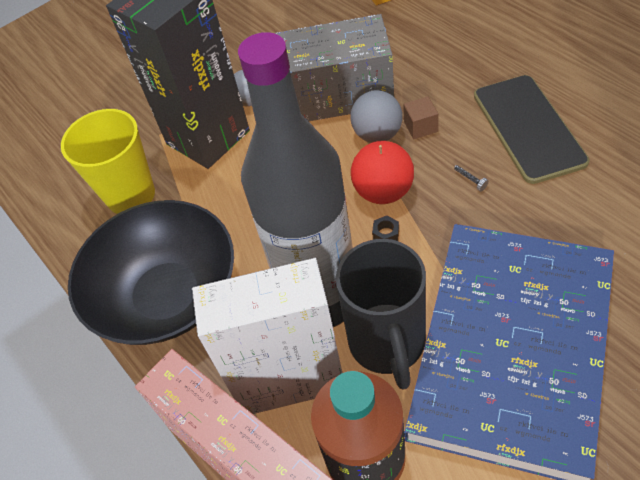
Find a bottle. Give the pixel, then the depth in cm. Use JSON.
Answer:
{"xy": [360, 428], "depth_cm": 48.0}

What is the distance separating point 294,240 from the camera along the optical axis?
53.6 centimetres

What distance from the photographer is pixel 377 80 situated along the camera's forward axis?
77.5cm

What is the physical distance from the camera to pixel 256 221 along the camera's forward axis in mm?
544

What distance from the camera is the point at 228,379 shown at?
553mm

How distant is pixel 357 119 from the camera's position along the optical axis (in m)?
0.748

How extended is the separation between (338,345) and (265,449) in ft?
0.539

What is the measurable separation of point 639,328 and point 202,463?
399 millimetres

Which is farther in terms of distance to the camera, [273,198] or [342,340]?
[342,340]

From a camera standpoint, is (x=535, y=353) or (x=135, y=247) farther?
(x=135, y=247)

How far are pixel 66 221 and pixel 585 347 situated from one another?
546mm

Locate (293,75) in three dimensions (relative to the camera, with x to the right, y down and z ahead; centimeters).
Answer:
(-2.9, -17.7, 75.5)

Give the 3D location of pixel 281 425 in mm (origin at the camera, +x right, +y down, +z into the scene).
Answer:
(-33, 161, 607)

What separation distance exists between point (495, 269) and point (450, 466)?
18.2 cm

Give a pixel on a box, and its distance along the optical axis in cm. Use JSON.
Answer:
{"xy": [338, 64], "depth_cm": 75.0}

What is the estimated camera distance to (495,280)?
637mm

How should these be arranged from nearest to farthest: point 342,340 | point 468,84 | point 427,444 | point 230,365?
point 230,365 → point 427,444 → point 342,340 → point 468,84

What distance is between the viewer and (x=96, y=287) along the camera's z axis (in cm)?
68.8

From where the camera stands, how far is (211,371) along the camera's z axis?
2.117ft
